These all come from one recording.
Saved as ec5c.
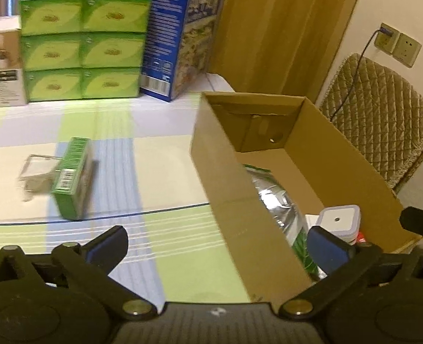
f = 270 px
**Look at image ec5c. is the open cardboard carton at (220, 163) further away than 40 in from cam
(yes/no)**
No.

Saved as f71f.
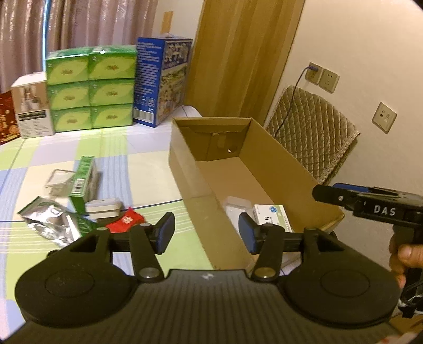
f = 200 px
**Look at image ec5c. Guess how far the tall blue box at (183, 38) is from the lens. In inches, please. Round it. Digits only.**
20

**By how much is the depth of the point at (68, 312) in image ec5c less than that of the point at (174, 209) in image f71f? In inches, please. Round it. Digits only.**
13

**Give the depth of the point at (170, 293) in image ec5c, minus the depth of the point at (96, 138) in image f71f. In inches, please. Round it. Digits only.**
-7

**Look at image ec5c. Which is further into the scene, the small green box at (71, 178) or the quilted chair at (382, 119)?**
quilted chair

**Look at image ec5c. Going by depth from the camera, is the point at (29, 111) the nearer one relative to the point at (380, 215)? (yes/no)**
No.

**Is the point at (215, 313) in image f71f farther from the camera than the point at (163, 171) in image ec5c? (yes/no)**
No.

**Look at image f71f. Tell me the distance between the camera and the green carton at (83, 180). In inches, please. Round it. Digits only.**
12

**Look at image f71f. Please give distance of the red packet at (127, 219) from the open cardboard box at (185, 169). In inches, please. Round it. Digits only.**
5

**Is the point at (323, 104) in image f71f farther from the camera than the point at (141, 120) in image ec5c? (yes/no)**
Yes.

